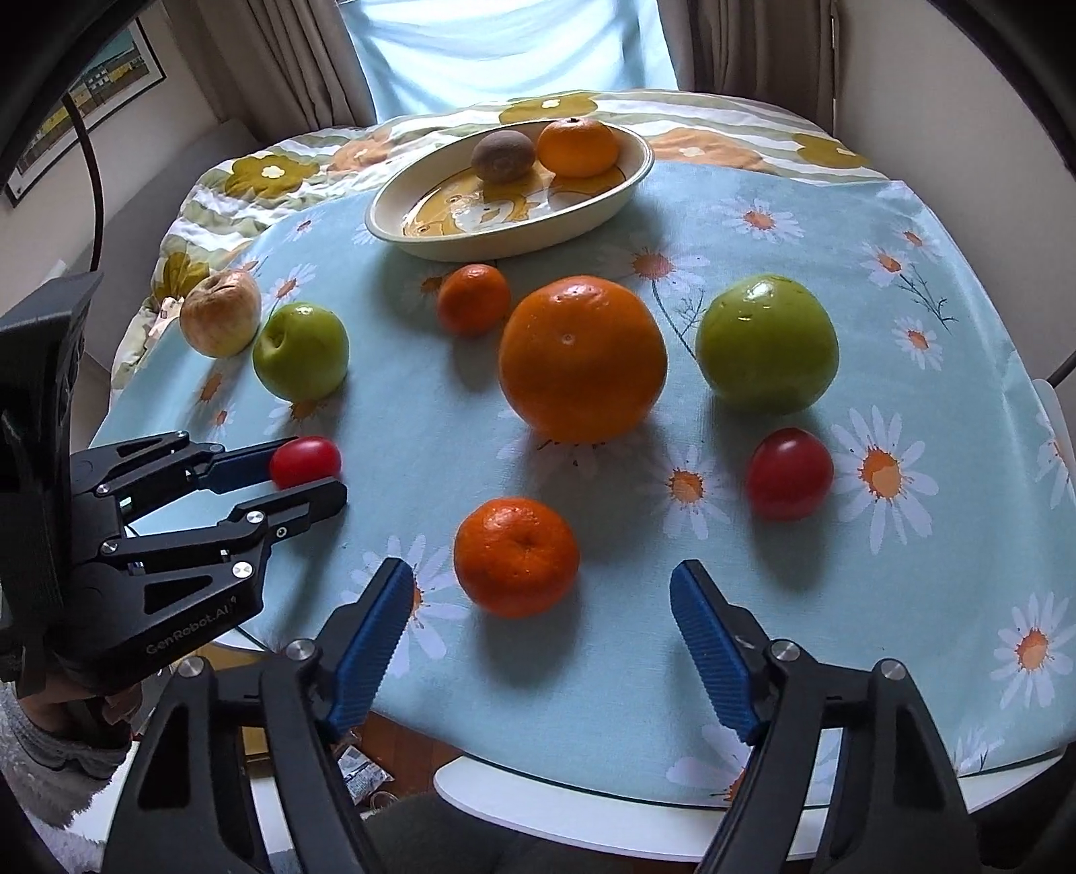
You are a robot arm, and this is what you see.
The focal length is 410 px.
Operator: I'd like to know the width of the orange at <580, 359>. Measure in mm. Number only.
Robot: 57
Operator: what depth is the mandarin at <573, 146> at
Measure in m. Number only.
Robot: 0.216
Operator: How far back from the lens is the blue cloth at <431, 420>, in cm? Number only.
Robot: 18.0
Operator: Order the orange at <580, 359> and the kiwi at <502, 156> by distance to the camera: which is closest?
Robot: orange
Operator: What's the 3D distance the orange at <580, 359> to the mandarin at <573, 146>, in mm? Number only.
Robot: 200
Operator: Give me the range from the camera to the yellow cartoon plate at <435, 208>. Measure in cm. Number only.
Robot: 26.4
